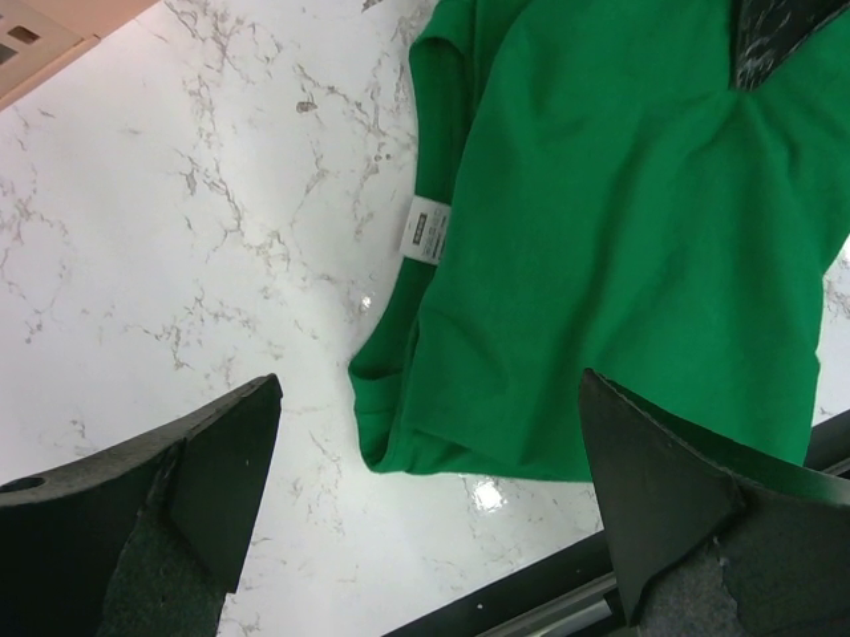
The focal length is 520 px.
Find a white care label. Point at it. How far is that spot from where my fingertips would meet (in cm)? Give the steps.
Where the fingertips would meet: at (426, 385), depth ≈ 14.9 cm
White care label: at (423, 239), depth ≈ 27.3 cm
Forward = object depth - fingertip depth = 27.3 - 14.9 = 12.4 cm
Right of the fingertips ≈ -0.3 cm
Down from the fingertips ≈ -6.1 cm
Straight-line distance = √(forward² + right² + down²) = √(12.4² + (-0.3)² + (-6.1)²) = 13.8 cm
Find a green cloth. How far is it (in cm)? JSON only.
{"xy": [651, 224], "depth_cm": 25.2}
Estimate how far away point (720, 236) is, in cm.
25.0
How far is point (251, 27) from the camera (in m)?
0.263
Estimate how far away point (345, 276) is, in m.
0.278
